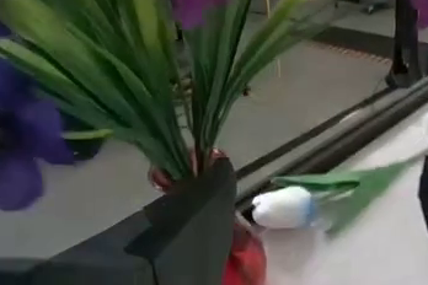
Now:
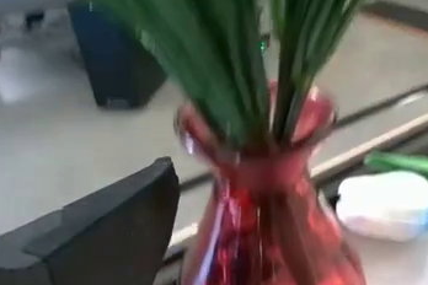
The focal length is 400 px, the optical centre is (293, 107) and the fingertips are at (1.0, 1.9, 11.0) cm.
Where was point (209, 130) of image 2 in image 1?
[166, 179]
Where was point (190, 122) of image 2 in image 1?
[155, 177]
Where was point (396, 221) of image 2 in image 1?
[286, 217]
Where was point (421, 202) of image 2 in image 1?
[300, 203]
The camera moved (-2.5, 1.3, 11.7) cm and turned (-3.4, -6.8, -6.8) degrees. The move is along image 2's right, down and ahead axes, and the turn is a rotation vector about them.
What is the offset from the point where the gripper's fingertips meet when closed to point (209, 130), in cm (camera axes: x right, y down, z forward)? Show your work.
Match in image 1: (166, 179)
Lens distortion: small, but the parallax is too slight for a reliable depth
Estimated depth ≈ 9.6 cm
Right of the camera = (x - centre x) × depth / focal length = (209 - 293) × 9.6 / 400 = -2.0 cm
Down from the camera = (y - centre y) × depth / focal length = (130 - 107) × 9.6 / 400 = 0.6 cm
From the fingertips = (right, down, depth) - fingertips = (-2.0, 0.6, 9.6) - (1.0, 1.9, 11.0) = (-3.0, -1.3, -1.4) cm
Would the fingertips close on that exact spot? maybe
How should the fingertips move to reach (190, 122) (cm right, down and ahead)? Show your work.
Match in image 1: (155, 177)
Lens distortion: small, but the parallax is too slight for a reliable depth
Estimated depth ≈ 9.9 cm
Right of the camera = (x - centre x) × depth / focal length = (190 - 293) × 9.9 / 400 = -2.5 cm
Down from the camera = (y - centre y) × depth / focal length = (122 - 107) × 9.9 / 400 = 0.4 cm
From the fingertips = (right, down, depth) - fingertips = (-2.5, 0.4, 9.9) - (1.0, 1.9, 11.0) = (-3.5, -1.5, -1.1) cm
Would the fingertips close on that exact spot? maybe
